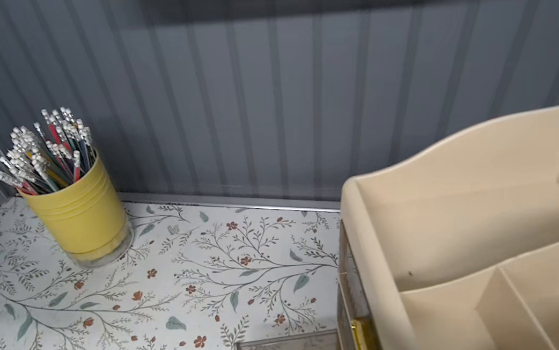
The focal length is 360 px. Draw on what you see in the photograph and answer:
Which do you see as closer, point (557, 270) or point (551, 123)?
point (557, 270)

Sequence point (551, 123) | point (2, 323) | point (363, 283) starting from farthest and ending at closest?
point (2, 323) → point (551, 123) → point (363, 283)

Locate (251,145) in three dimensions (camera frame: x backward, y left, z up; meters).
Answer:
(-0.593, 0.048, 0.041)

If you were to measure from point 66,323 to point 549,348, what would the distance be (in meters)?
0.55

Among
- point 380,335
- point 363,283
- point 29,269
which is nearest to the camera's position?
point 380,335

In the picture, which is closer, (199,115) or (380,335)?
(380,335)

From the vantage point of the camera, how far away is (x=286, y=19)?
1.562 feet

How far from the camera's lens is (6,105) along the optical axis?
622 millimetres

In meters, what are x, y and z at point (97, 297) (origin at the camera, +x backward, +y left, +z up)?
(-0.506, 0.277, -0.172)

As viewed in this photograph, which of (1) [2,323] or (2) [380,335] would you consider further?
(1) [2,323]

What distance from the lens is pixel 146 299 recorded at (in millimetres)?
498

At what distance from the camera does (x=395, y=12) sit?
45.6 cm

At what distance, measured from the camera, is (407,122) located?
0.53 m

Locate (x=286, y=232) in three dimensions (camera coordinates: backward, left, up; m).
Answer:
(-0.574, -0.009, -0.088)

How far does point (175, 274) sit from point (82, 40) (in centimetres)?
34.8

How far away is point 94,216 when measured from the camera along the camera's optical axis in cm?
48.2

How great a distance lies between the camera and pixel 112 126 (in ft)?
2.02

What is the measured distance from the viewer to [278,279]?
1.663 feet

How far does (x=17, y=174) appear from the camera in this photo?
0.43 m

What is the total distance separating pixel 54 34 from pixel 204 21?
0.770 feet

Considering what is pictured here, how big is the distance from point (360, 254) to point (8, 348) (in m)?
0.52

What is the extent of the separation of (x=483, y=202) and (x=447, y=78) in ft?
0.90

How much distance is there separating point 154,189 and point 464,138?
1.879ft
